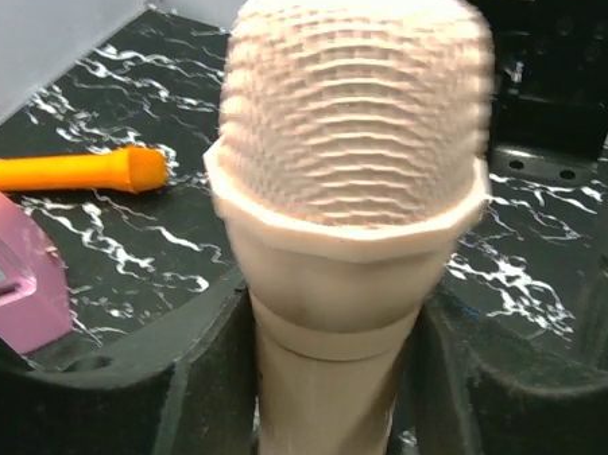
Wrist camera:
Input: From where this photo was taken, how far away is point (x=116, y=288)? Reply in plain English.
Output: 51.4 cm.
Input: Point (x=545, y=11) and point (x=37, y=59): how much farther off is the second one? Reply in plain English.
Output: 52.6 cm behind.
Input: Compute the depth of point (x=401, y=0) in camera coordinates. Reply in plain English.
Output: It's roughly 7.7 cm from the lens.
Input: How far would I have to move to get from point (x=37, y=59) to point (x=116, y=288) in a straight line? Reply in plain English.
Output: My estimate is 35.2 cm.
